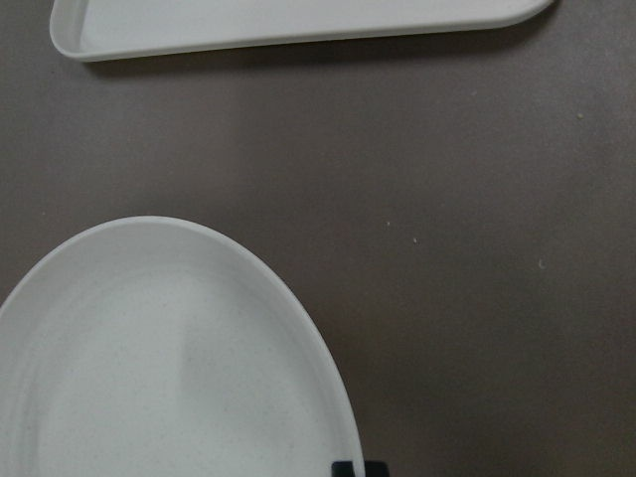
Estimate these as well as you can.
which is deeper the spot at (555,314) or the spot at (380,217) Answer: spot at (380,217)
Tell me the distance between the spot at (157,335) and the spot at (57,449). I need it in centimeters. Just the number. Answer: 7.5
depth of the spot at (157,335)
I need it in centimeters. Just the number. Answer: 21.3
Roughly how far is the spot at (147,412) from the spot at (380,217) in the actual scene in centimeters? Just the number. Answer: 14.0
